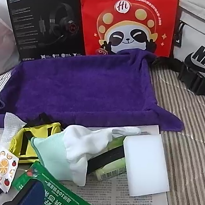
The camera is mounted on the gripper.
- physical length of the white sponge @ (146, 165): 81 millimeters.
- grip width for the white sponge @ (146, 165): 53 millimeters.
